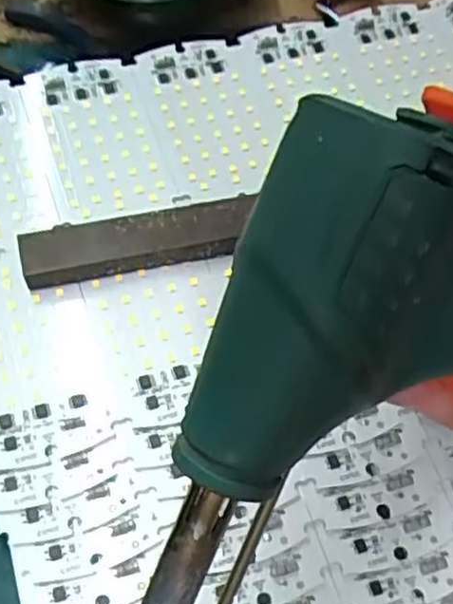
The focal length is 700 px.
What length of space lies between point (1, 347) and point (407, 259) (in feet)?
0.562

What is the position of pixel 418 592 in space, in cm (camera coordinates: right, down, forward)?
(6.5, 9.8, 22.5)

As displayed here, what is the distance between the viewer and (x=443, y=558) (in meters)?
0.230

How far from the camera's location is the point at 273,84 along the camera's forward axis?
1.109 ft

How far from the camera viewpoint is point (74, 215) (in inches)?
11.66

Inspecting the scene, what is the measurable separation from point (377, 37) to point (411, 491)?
22.6cm

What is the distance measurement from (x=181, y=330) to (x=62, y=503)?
77 millimetres

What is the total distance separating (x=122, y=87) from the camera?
0.331 m

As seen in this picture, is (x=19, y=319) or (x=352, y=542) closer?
(x=352, y=542)

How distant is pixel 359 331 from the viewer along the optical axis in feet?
0.478

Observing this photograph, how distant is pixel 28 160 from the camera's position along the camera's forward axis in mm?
306

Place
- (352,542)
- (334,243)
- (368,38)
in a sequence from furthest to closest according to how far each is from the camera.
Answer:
1. (368,38)
2. (352,542)
3. (334,243)

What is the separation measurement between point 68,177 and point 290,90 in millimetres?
107

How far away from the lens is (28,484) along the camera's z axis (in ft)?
0.770

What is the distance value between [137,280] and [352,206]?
15.2cm

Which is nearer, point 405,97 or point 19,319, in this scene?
point 19,319

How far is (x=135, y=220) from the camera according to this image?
28.3 centimetres

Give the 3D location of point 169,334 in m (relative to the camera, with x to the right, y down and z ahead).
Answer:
(-0.021, 0.013, 0.266)

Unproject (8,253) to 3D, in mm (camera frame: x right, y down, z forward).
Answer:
(-85, -18, 286)

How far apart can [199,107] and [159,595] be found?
0.734 feet

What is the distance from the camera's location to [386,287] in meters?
0.143

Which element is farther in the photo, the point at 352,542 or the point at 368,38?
the point at 368,38

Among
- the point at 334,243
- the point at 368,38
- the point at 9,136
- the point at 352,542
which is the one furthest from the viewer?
the point at 368,38
